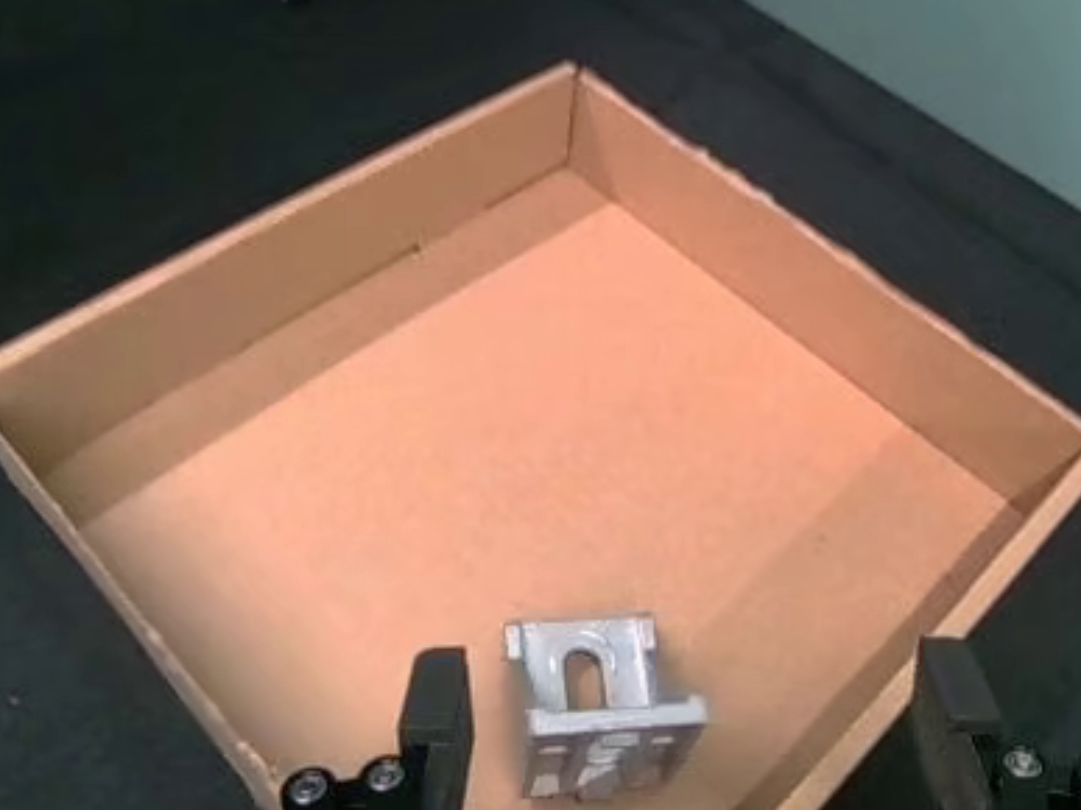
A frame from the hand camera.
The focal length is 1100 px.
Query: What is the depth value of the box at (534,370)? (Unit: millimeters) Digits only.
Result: 322
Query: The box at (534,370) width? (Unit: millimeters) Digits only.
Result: 200
